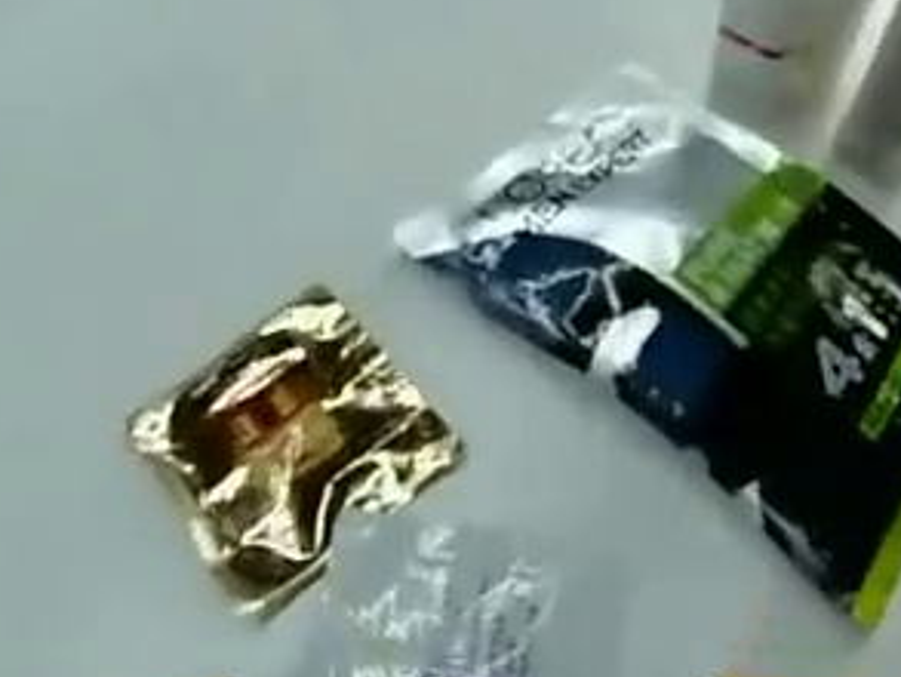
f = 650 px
Operator: If the gold sachet at 293,447 is dragged toward the green-and-black pouch at 718,324, which side of the gold sachet at 293,447 leads, right or left?
Robot: Right
Operator: Drawing a vertical line through the gold sachet at 293,447, how many of the green-and-black pouch at 718,324 and the gold sachet at 293,447 lie strictly to its right in the picture: none or one?
Robot: One
